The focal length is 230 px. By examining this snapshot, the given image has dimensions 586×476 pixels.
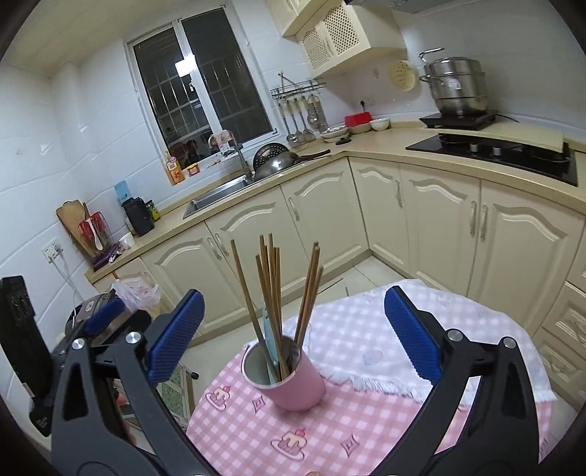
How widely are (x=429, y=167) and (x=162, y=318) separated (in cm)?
89.2

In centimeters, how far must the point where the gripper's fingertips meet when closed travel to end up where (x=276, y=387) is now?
16.0

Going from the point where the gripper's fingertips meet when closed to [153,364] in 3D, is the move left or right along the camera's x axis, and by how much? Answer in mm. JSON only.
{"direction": "left", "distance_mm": 50}

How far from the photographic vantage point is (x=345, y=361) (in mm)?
301

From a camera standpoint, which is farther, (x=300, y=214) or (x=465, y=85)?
(x=300, y=214)

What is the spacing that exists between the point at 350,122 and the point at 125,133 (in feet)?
5.597

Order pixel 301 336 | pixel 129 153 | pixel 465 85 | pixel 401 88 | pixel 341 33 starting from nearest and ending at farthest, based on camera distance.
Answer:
1. pixel 301 336
2. pixel 465 85
3. pixel 341 33
4. pixel 401 88
5. pixel 129 153

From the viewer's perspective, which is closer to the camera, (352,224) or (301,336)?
(301,336)

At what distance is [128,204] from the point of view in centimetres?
112.1

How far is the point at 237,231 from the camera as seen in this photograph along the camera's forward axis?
1156mm

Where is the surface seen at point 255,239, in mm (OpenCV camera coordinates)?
(-213, 74, 1204)

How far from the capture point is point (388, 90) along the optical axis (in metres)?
1.295

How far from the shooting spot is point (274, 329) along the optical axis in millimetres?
245

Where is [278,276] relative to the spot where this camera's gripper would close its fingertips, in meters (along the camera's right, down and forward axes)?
(-0.021, 0.023, 0.133)

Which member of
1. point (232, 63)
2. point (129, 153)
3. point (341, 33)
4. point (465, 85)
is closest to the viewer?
point (465, 85)

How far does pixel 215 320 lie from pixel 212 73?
1.785m

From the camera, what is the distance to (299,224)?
126.8 cm

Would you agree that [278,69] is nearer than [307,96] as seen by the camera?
Yes

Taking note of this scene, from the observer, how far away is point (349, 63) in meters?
1.205

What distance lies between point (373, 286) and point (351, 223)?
1.384ft

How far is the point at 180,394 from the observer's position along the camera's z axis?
0.779m

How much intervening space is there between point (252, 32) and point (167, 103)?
2.832 feet

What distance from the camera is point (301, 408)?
0.240 meters

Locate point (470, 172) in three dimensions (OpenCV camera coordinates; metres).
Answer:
(0.560, -0.169, 0.548)

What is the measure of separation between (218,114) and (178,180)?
581mm

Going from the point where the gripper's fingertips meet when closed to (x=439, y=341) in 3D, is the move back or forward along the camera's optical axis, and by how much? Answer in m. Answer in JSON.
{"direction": "back", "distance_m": 0.065}

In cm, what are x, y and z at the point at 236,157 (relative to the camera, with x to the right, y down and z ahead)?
(-43.1, -49.9, 158.7)
